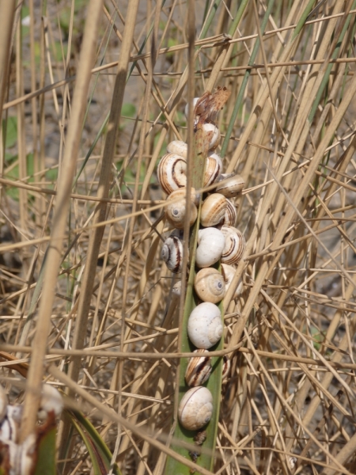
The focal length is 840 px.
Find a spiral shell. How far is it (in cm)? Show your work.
Position in the image: (205, 325)
Opposite edges: (202, 347), (208, 302)
Apparent span = sqrt((208 - 202)^2 + (347 - 302)^2) = 45 px
Real span ≈ 1.7 cm
Depth = focal length * real span / apparent span = 840 * 1.7 / 45 = 31.7 cm
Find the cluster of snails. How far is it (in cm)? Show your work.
Position in the image: (207, 257)
Opposite edges: (198, 98), (202, 426)
Apparent span = sqrt((202 - 198)^2 + (426 - 98)^2) = 328 px
Real span ≈ 12.1 cm
Depth = focal length * real span / apparent span = 840 * 12.1 / 328 = 31.0 cm
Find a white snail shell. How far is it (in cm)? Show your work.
Position in the image: (195, 408)
Opposite edges: (188, 430), (202, 386)
Apparent span = sqrt((202 - 188)^2 + (430 - 386)^2) = 46 px
Real span ≈ 1.7 cm
Depth = focal length * real span / apparent span = 840 * 1.7 / 46 = 31.0 cm
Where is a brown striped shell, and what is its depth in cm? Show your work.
Position in the image: (198, 368)
Opposite edges: (191, 386), (205, 350)
Apparent span = sqrt((205 - 191)^2 + (386 - 350)^2) = 39 px
Real span ≈ 1.4 cm
Depth = focal length * real span / apparent span = 840 * 1.4 / 39 = 30.2 cm
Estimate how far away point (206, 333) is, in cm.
30.6
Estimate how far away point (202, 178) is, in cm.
31.1
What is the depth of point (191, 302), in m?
0.316
